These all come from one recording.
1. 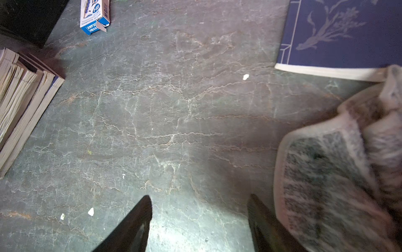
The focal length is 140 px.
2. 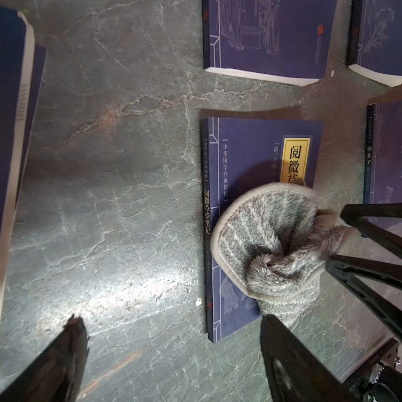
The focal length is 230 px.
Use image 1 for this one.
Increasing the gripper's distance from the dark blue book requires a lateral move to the left.
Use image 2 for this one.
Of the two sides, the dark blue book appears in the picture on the right.
